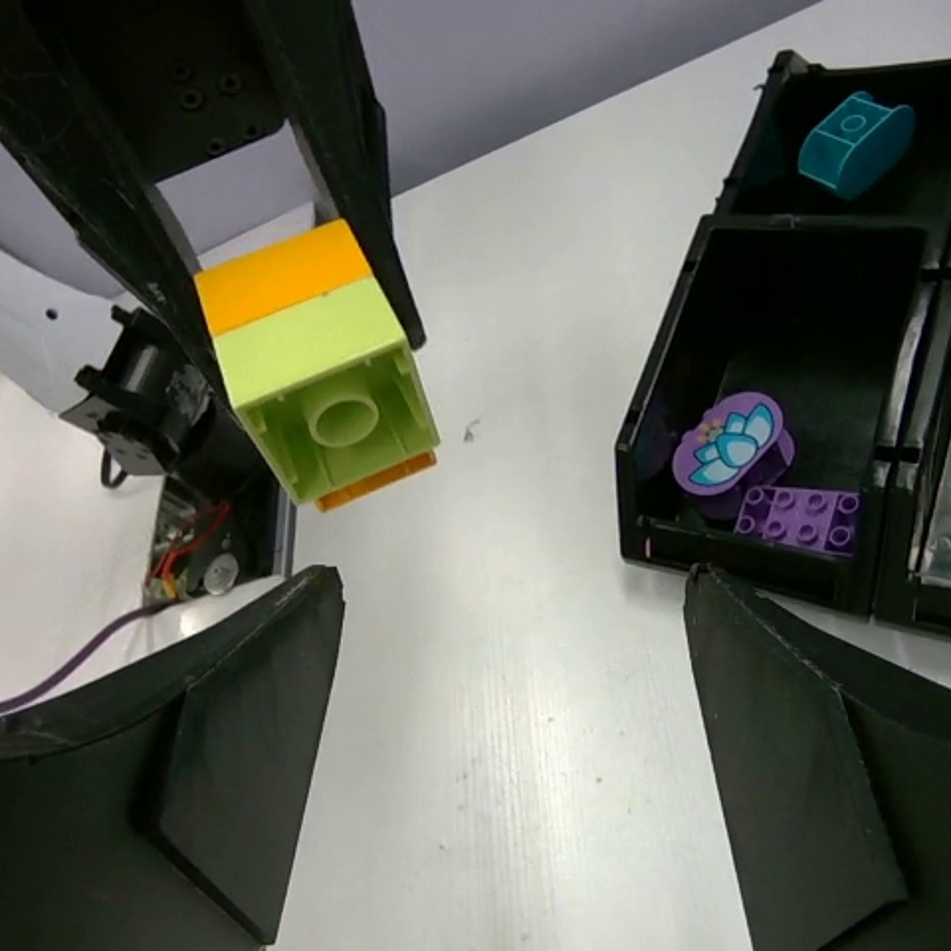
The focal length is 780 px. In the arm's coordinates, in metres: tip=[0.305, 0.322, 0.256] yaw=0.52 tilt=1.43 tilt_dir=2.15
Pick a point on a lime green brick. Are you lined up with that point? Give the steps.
Lime green brick: at (321, 377)
Spot straight below the gripper: (732, 799)
Gap right in the image: about -0.015 m
Gap up in the image: about 0.021 m
Image right, in the arm's axes = (cos(yaw), sin(yaw)) = (cos(0.52), sin(0.52)) = (0.868, 0.497)
Image up, in the arm's axes = (-sin(yaw), cos(yaw)) = (-0.497, 0.868)
Move = gap right * image right + gap up * image up = -0.015 * (0.868, 0.497) + 0.021 * (-0.497, 0.868) = (-0.023, 0.011) m
Goal = tip + move = (0.305, 0.322) + (-0.023, 0.011) = (0.282, 0.333) m
Length of the move = sqrt((-0.023)^2 + 0.011^2) = 0.025 m
Lined up (within 0.02 m)? 0.025 >= 0.02, so no
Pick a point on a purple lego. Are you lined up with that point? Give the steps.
Purple lego: at (739, 446)
Spot straight below the gripper: (732, 799)
Gap right in the image: about 0.032 m
Gap up in the image: about 0.157 m
Image right, in the arm's axes = (cos(yaw), sin(yaw)) = (cos(0.52), sin(0.52)) = (0.868, 0.497)
Image up, in the arm's axes = (-sin(yaw), cos(yaw)) = (-0.497, 0.868)
Move = gap right * image right + gap up * image up = 0.032 * (0.868, 0.497) + 0.157 * (-0.497, 0.868) = (-0.050, 0.152) m
Goal = tip + move = (0.305, 0.322) + (-0.050, 0.152) = (0.255, 0.474) m
Length of the move = sqrt((-0.050)^2 + 0.152^2) = 0.160 m
Lined up (within 0.02 m)? 0.160 >= 0.02, so no
